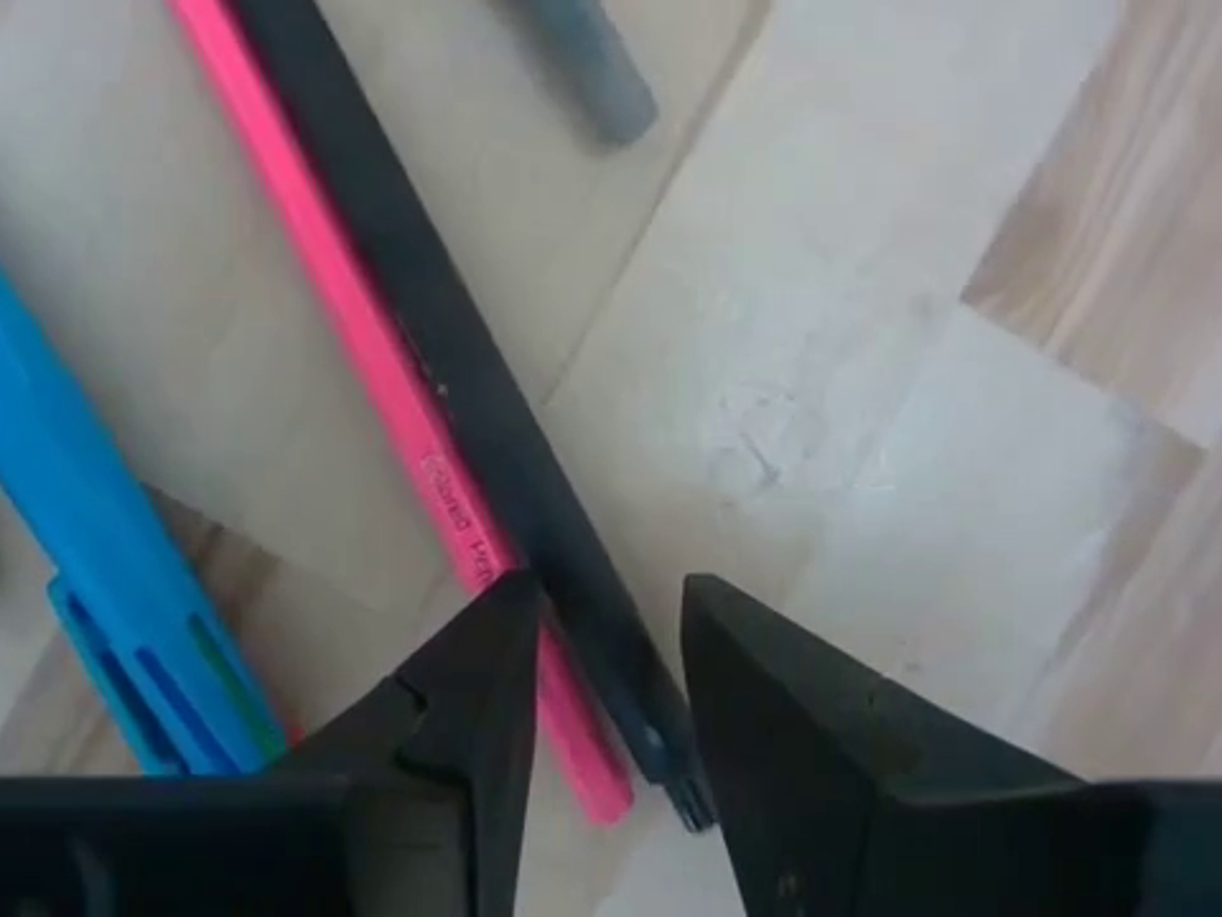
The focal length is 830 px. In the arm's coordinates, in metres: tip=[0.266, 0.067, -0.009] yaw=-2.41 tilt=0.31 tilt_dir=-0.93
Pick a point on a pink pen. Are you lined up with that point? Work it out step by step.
Pink pen: pixel (474, 543)
Going straight down, the gripper lands at: (608, 601)
Error right in the picture: about -0.018 m
Error up in the picture: about 0.008 m
Picture right, in the arm's axes = (cos(yaw), sin(yaw)) = (cos(-2.41), sin(-2.41)) = (-0.744, -0.668)
Picture up, in the arm's axes = (-sin(yaw), cos(yaw)) = (0.668, -0.744)
Move = error right * picture right + error up * picture up = -0.018 * (-0.744, -0.668) + 0.008 * (0.668, -0.744) = (0.019, 0.006) m
Target = tip + move = (0.266, 0.067) + (0.019, 0.006) = (0.285, 0.073) m
Length of the move = sqrt(0.019^2 + 0.006^2) = 0.01992 m
Lined up (within 0.02 m)? 0.01992 < 0.02, so yes
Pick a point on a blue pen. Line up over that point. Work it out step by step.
Blue pen: pixel (154, 640)
Going straight down, the gripper lands at: (608, 601)
Error right in the picture: about -0.059 m
Error up in the picture: about -0.005 m
Picture right, in the arm's axes = (cos(yaw), sin(yaw)) = (cos(-2.41), sin(-2.41)) = (-0.744, -0.668)
Picture up, in the arm's axes = (-sin(yaw), cos(yaw)) = (0.668, -0.744)
Move = error right * picture right + error up * picture up = -0.059 * (-0.744, -0.668) + (-0.005) * (0.668, -0.744) = (0.041, 0.043) m
Target = tip + move = (0.266, 0.067) + (0.041, 0.043) = (0.307, 0.110) m
Length of the move = sqrt(0.041^2 + 0.043^2) = 0.059 m
Lined up before moving (within 0.02 m)? 0.059 >= 0.02, so no
